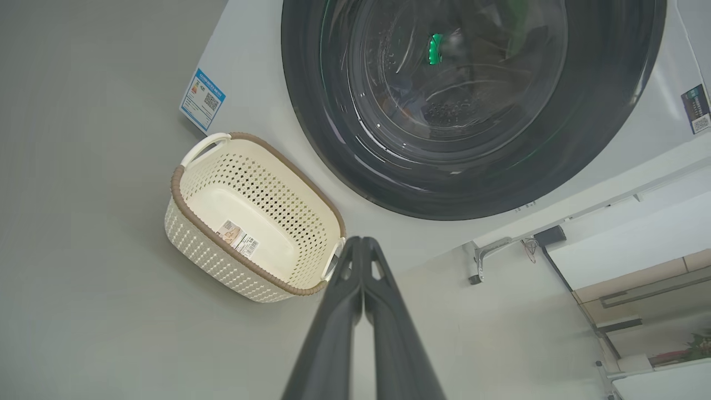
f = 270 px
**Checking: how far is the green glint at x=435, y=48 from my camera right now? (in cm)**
40.5 cm.

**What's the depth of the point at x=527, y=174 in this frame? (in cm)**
39.1 cm.

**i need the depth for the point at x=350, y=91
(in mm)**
443 mm.

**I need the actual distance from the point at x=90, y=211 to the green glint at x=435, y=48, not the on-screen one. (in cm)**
55.3 cm.

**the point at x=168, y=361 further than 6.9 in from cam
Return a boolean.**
True

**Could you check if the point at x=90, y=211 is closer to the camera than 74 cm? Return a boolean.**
True

